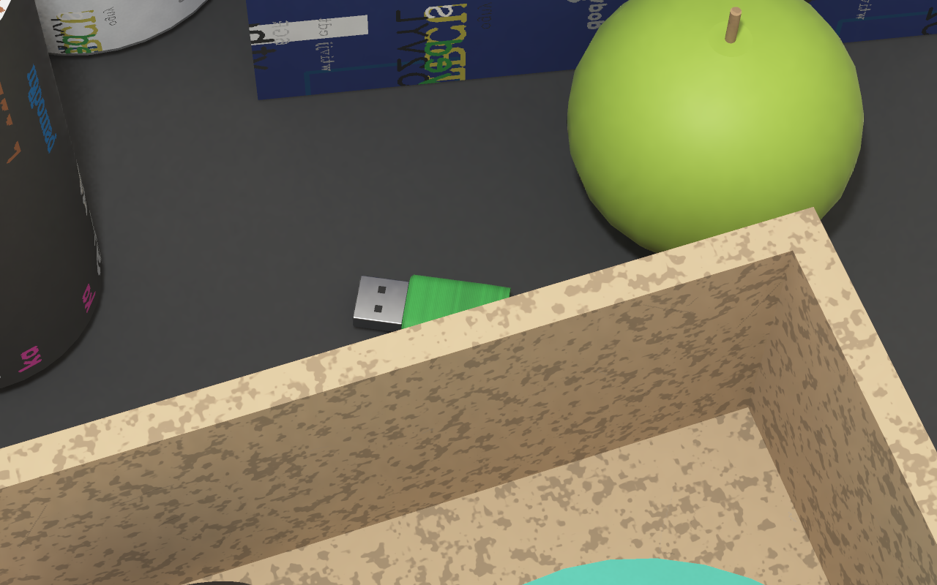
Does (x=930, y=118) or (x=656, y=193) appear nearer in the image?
(x=656, y=193)

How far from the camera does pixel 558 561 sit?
48.6cm

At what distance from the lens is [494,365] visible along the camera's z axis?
44.2 centimetres

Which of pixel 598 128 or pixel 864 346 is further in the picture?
pixel 598 128

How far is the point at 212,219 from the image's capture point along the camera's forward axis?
1.748 feet

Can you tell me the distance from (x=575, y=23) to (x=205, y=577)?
166 millimetres

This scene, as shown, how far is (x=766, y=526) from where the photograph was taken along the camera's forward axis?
0.491 meters

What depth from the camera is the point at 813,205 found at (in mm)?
493

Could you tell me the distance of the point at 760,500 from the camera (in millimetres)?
494

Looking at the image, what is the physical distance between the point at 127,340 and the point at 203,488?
0.081 m

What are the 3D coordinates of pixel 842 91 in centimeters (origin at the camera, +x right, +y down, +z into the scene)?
(8.5, -4.6, 49.0)

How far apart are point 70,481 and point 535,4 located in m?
0.179

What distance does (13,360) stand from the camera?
494 mm

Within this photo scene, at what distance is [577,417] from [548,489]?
0.025 m

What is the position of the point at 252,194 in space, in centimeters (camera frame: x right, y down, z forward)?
(-5.4, -2.4, 53.7)

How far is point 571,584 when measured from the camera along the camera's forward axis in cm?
38.9

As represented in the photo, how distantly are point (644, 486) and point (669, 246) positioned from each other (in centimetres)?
5.6

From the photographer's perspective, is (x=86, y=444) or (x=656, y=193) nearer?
(x=86, y=444)

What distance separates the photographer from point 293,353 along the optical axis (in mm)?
515

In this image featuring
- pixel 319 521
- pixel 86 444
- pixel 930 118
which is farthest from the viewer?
pixel 930 118

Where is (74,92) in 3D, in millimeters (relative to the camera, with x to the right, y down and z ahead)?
(-101, -51, 551)

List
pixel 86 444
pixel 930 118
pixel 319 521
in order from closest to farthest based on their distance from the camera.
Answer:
pixel 86 444
pixel 319 521
pixel 930 118

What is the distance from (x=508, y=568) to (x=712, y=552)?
4.6cm
